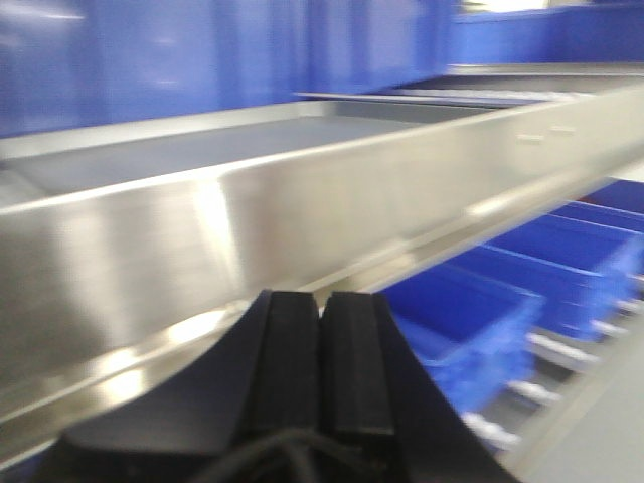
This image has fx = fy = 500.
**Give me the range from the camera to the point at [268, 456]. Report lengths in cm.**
~6.3 cm

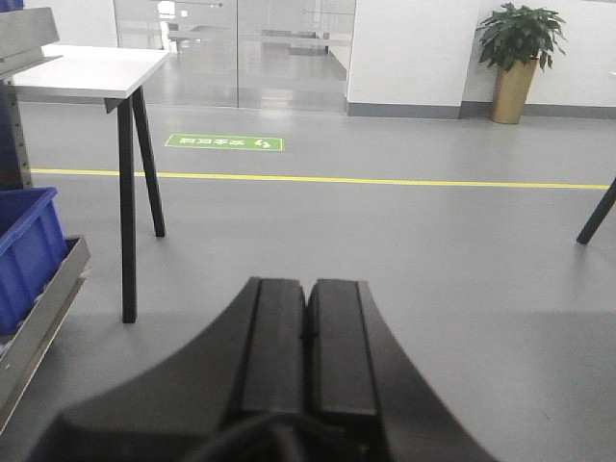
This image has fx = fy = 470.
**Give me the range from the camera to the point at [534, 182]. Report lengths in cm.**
~279.9 cm

